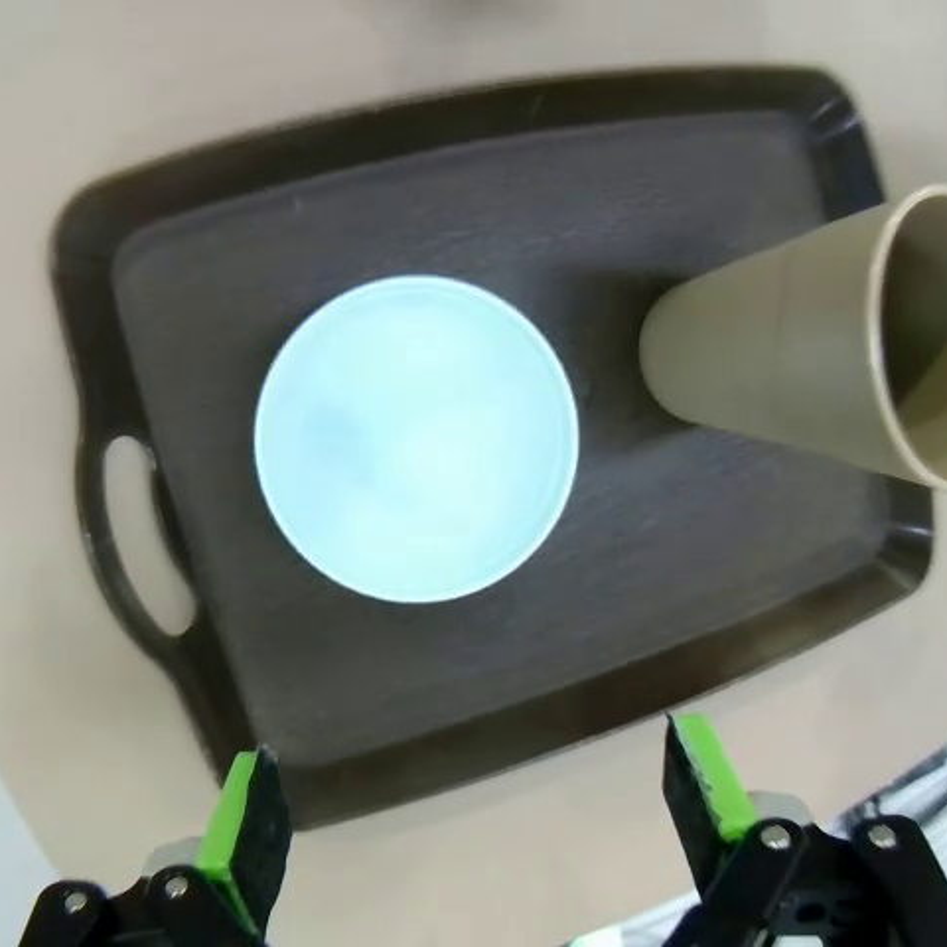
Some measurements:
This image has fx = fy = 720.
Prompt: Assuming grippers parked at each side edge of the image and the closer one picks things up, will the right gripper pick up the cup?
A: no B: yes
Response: B: yes

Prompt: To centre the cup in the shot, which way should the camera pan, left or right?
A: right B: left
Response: A: right

